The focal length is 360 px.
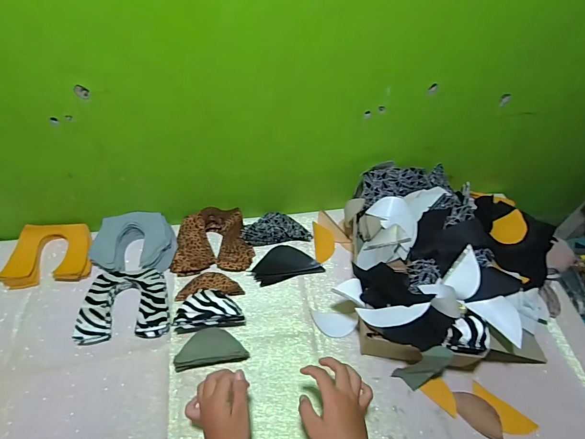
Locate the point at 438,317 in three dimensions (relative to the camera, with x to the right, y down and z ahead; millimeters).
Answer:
(230, 154, 570)

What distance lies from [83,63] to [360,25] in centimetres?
39.4

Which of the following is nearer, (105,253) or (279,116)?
(279,116)

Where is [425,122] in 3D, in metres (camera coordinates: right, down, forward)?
(0.248, -0.180, 0.673)

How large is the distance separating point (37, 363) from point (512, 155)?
1.01 m

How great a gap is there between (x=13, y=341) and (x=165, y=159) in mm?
426

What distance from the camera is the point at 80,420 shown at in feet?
1.91

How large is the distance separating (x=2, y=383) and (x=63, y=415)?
0.13 metres

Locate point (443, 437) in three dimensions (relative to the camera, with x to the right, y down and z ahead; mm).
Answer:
(241, 347, 573)

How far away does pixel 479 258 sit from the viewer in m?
0.61

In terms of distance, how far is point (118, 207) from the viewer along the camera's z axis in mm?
760

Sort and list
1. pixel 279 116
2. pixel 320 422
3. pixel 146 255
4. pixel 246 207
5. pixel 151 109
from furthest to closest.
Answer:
pixel 246 207
pixel 146 255
pixel 279 116
pixel 151 109
pixel 320 422

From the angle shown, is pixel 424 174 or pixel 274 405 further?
pixel 424 174

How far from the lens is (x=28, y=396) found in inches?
23.62

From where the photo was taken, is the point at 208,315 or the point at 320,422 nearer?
the point at 320,422

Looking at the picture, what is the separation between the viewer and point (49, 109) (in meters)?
0.55

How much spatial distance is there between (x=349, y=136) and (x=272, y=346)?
1.360 ft

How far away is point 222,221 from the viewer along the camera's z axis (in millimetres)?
771

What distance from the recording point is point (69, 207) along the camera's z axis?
0.73 metres

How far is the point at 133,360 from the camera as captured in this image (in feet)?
2.08

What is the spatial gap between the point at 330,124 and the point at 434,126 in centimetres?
20.5

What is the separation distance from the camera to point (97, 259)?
0.73 m

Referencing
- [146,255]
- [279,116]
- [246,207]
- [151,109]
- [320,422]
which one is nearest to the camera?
[320,422]
